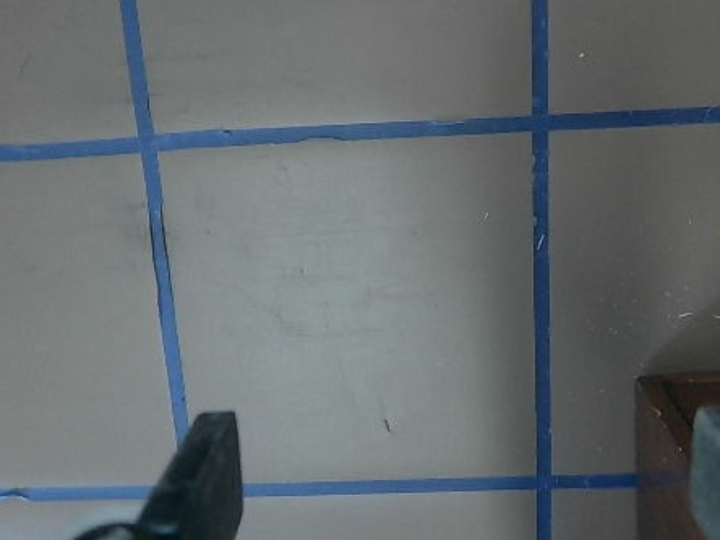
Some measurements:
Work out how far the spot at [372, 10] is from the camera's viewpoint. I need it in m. Approximately 0.436m.
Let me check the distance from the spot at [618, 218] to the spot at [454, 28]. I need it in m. Approximately 0.151m.
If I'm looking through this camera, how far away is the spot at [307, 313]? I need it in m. Approximately 0.489m.
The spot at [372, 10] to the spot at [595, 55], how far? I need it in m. Approximately 0.133m.
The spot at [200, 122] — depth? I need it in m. Approximately 0.464m.
